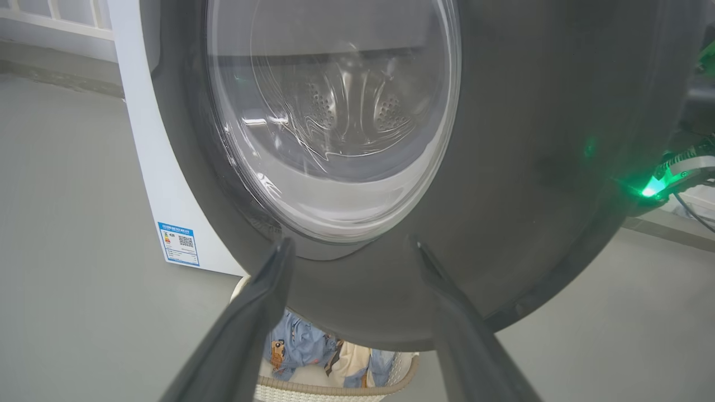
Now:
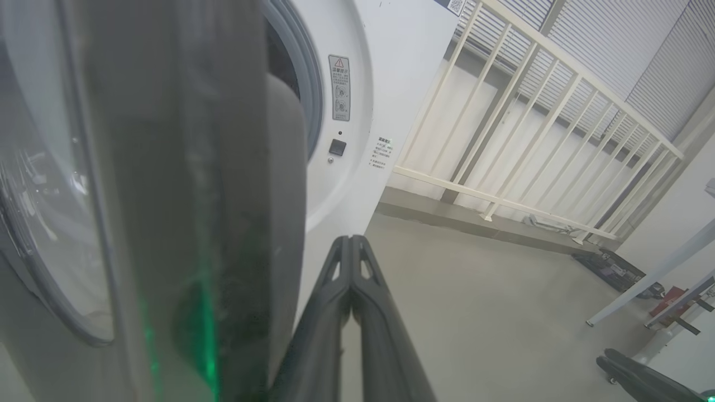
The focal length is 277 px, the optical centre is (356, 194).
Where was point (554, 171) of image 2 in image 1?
out of view
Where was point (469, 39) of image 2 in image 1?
out of view
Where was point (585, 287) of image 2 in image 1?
out of view
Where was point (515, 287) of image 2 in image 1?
[660, 289]
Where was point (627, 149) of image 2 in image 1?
out of view
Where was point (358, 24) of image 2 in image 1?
out of view
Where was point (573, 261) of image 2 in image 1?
out of view
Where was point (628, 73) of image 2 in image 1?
out of view
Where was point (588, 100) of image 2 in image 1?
out of view
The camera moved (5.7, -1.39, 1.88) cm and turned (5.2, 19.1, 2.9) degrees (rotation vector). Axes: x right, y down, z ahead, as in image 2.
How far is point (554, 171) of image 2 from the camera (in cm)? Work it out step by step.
Match in image 1: out of view, so can't triangulate
Estimated depth ~ 153.7 cm
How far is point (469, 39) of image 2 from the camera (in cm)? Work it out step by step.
Match in image 1: out of view, so can't triangulate
Estimated depth ~ 104.4 cm
